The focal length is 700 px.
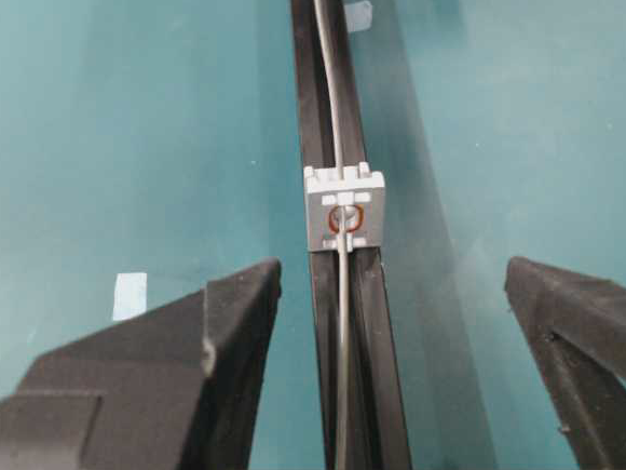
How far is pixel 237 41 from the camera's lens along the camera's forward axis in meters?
0.298

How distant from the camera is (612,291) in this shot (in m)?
0.122

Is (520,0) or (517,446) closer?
(517,446)

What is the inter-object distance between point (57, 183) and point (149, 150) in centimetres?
3.6

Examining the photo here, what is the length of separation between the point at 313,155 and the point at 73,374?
0.140m

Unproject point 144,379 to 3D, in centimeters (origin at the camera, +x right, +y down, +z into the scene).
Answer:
(-1.9, 1.7, 7.9)

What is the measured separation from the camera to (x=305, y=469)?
0.641 feet

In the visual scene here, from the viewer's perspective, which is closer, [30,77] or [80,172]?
[80,172]

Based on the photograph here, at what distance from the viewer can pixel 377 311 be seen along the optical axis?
181 millimetres

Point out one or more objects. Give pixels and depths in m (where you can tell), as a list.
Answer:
- wire (341,305)
- metal fitting (348,203): 0.173 m
- black rail (363,337): 0.179 m

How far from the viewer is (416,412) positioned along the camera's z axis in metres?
0.204

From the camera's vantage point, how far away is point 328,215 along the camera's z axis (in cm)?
17.8

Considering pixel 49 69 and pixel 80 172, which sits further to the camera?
pixel 49 69

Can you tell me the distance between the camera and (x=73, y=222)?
0.811ft

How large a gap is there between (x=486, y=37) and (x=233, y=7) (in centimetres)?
11.0

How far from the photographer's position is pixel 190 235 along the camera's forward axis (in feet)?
0.795

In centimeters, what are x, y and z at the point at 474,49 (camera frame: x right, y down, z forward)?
(6.6, -7.6, 29.1)

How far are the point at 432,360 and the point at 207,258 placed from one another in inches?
3.20
